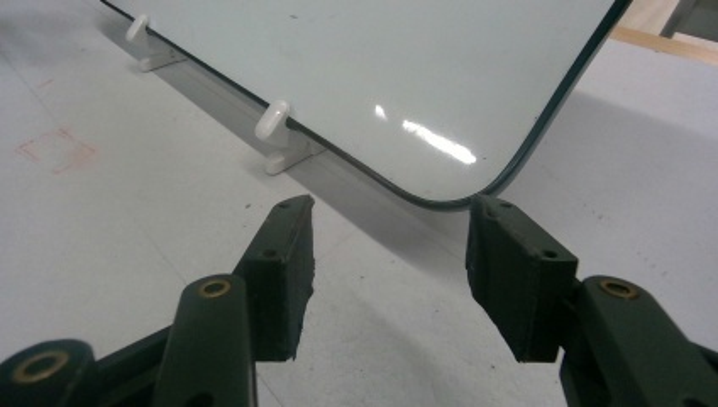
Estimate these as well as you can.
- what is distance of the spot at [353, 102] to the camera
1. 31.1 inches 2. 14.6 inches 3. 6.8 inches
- 3
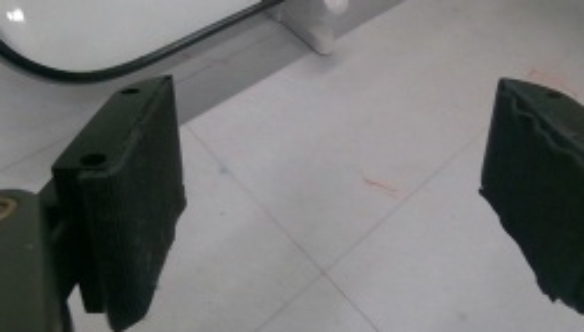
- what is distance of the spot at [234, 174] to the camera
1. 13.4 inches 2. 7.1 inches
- 2
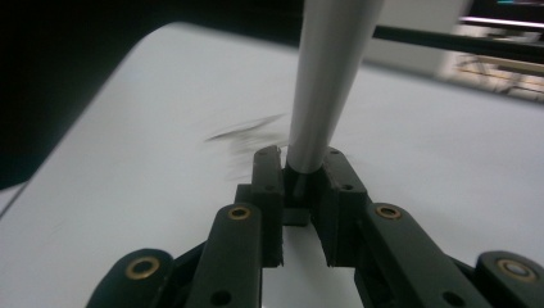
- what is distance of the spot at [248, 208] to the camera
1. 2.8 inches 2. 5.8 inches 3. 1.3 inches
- 1
